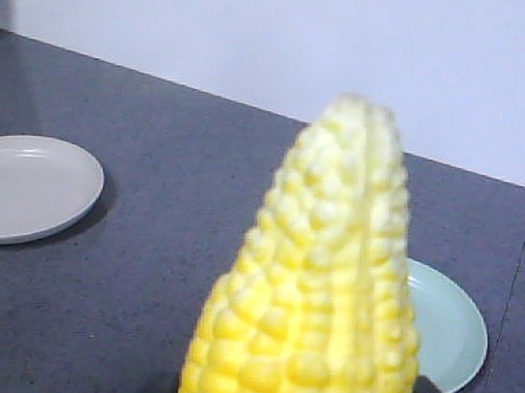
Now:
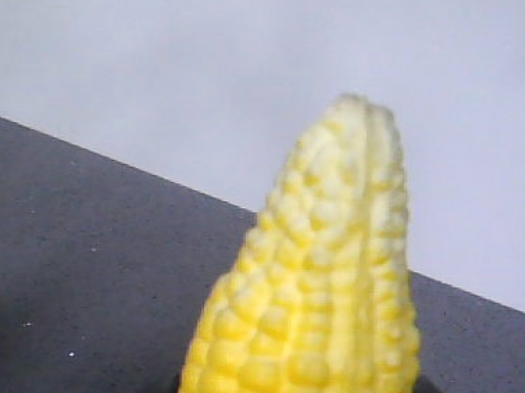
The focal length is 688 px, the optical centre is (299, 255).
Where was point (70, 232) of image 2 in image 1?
[157, 134]
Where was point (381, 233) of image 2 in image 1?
moved
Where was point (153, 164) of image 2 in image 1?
[214, 84]
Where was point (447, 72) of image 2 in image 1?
out of view
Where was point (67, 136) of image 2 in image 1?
[138, 65]
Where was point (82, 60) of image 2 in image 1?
out of view
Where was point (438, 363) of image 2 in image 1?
[459, 218]
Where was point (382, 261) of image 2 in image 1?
moved
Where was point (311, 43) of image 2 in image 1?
out of view
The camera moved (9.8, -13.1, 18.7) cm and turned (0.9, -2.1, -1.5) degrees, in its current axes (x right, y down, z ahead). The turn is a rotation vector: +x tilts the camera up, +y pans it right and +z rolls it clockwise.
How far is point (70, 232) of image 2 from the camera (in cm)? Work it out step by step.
In image 1: (157, 134)
Lens distortion: small
Without the rotation = (157, 134) rotated by (-0.9, 2.1, 1.5) degrees = (186, 143)
Disparity in x = 186 - 70 = 116 px
Pixels from centre = 186 - 299 = -113 px
Depth = (focal length × move right - pixels from centre × move ahead) / disparity = (688 × 9.8 - (-113) × 18.7) / 116 = (6742.4 - (-2113.1)) / 116 = 8855.5 / 116 = 76.3 cm
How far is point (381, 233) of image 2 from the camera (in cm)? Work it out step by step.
In image 1: it moved, so can't triangulate
Depth ≈ 9.8 cm
